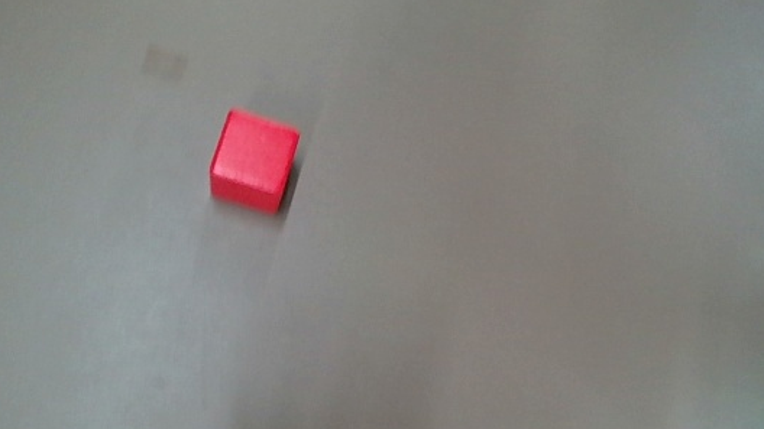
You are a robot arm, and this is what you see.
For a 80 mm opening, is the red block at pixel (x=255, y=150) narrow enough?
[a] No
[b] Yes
b

